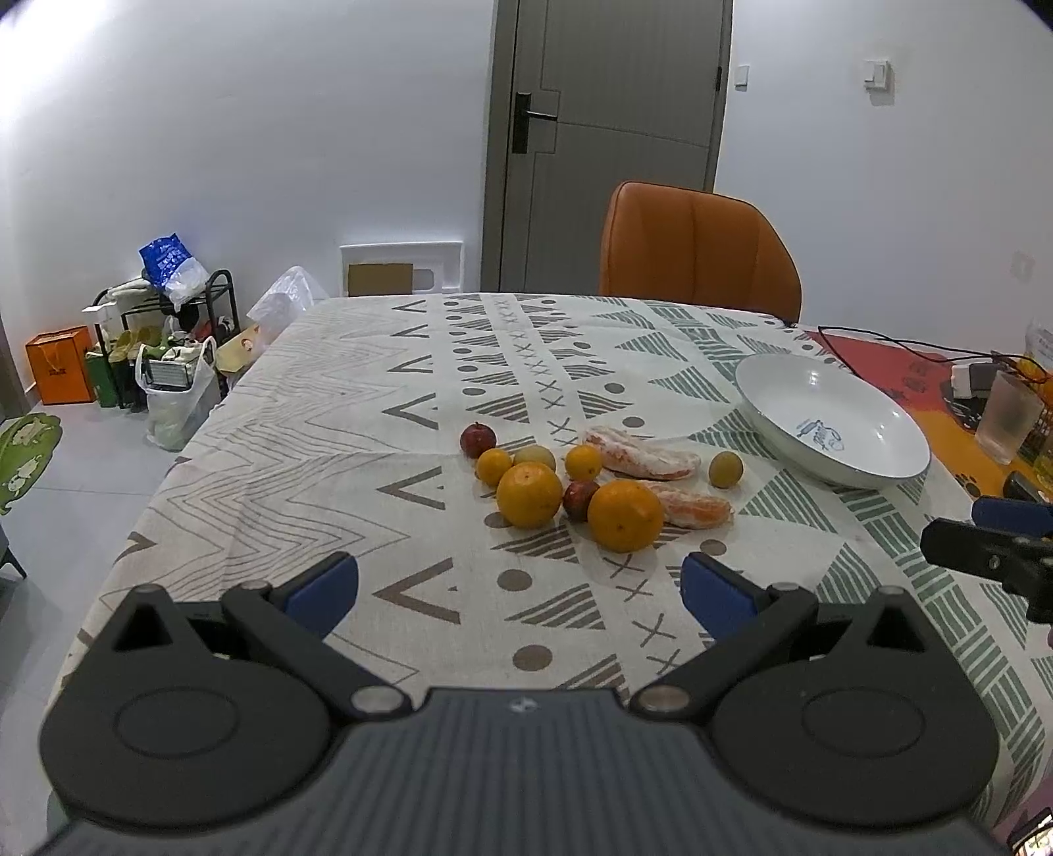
the depth at the plate (meters)? No need to be exact.
Answer: 0.43 meters
Not the length, the width: how wide is the yellowish round fruit at x=528, y=492 (meters)? No need to be exact.
Answer: 0.04 meters
What is the distance between the yellowish round fruit at x=528, y=492 and the plate at x=813, y=411, measured point to point (meters)? No need to be exact.
Answer: 0.33 meters
Compare the yellowish round fruit at x=528, y=492 with the small red fruit at x=477, y=438: which one is closer to the camera?
Answer: the yellowish round fruit
